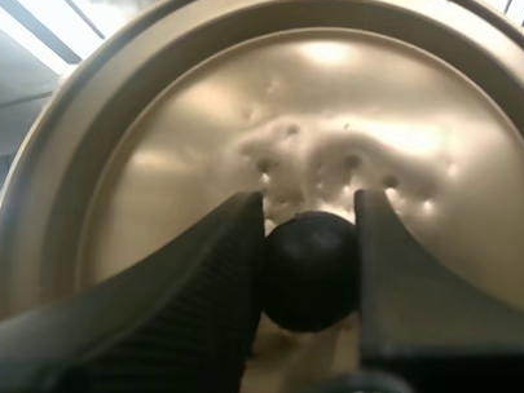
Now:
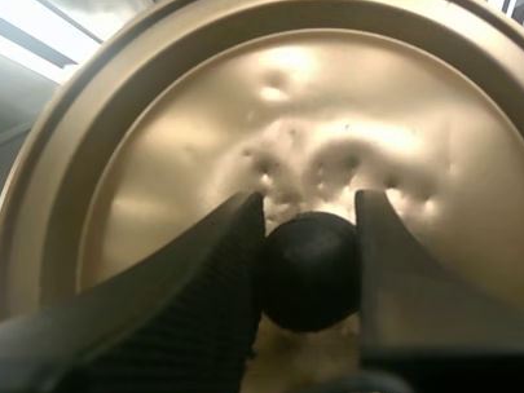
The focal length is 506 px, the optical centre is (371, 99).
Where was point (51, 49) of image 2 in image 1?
[47, 30]
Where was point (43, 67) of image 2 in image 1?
[35, 47]
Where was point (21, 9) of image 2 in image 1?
out of view
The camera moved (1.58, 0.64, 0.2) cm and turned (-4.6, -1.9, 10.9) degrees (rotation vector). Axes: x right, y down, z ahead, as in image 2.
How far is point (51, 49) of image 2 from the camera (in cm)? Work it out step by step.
Match in image 1: (47, 30)
Lens distortion: small
Corrected for the turn = (47, 30) rotated by (4.6, 1.9, -10.9) degrees = (56, 51)
Disparity in x = 56 - 51 = 5 px, too small to triangulate
Depth by eye: about 173.4 cm
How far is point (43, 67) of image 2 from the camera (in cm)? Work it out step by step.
Match in image 1: (35, 47)
Lens distortion: small
Corrected for the turn = (35, 47) rotated by (4.6, 1.9, -10.9) degrees = (49, 70)
Disparity in x = 49 - 43 = 6 px, too small to triangulate
Depth by eye: about 178.1 cm
